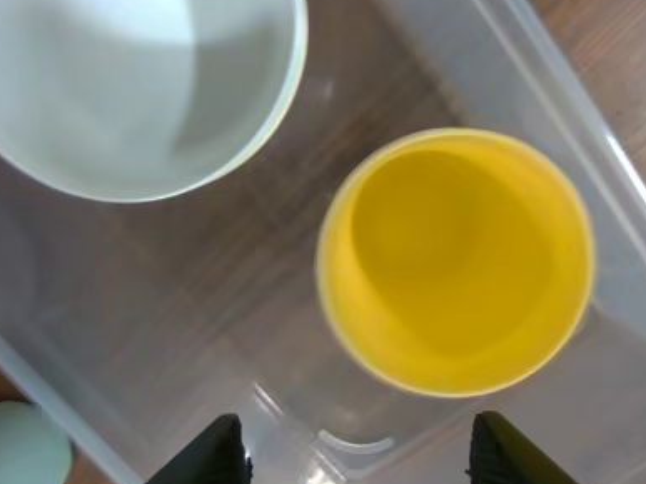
Which of the spot at pixel (167, 85) and the spot at pixel (616, 423) is at the greater distance from the camera?
A: the spot at pixel (167, 85)
B: the spot at pixel (616, 423)
Answer: B
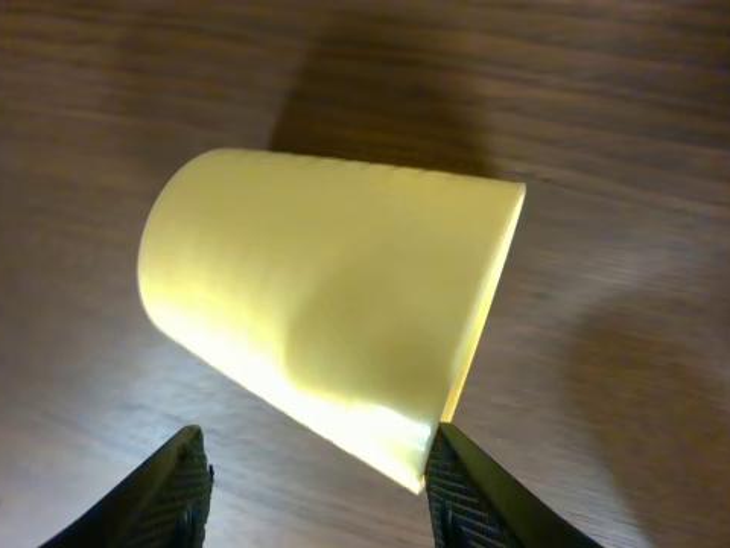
Which of the spot at pixel (444, 350) and the spot at pixel (46, 309) is at the greater distance from the camera?
A: the spot at pixel (444, 350)
B: the spot at pixel (46, 309)
Answer: B
